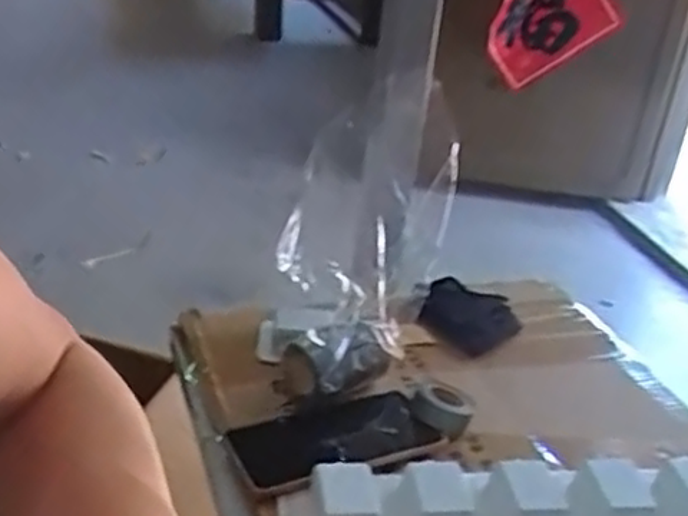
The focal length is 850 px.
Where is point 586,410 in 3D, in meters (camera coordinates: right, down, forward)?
(0.217, 0.137, 0.758)

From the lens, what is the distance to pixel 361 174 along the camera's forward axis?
81.7 centimetres

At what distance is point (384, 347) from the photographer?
73.3cm

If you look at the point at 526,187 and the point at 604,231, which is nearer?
the point at 604,231

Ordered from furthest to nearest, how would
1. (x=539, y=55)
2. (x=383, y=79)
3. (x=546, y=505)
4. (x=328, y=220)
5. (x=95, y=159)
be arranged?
(x=95, y=159) → (x=539, y=55) → (x=328, y=220) → (x=383, y=79) → (x=546, y=505)

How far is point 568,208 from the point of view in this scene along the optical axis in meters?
2.53

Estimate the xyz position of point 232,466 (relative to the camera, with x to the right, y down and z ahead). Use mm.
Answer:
(-85, 160, 650)

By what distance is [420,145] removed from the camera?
2.651 feet

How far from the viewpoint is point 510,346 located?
827mm

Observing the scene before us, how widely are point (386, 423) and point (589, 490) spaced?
21.6 cm

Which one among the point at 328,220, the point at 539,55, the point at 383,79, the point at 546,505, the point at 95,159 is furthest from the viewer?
the point at 95,159

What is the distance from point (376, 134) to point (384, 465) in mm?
302

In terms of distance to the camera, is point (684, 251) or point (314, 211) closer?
point (314, 211)

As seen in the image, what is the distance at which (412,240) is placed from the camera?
0.77m

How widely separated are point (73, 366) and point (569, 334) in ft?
1.92

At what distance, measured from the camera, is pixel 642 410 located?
0.77 m

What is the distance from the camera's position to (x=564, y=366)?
81.8 centimetres

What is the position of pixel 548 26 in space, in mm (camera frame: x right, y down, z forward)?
(559, -633, 2319)

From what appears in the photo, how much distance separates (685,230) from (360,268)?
182.2 centimetres

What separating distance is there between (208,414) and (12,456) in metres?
0.31

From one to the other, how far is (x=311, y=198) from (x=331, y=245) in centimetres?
6.0

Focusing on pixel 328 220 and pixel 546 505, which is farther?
pixel 328 220

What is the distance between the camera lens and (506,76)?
240.6 centimetres
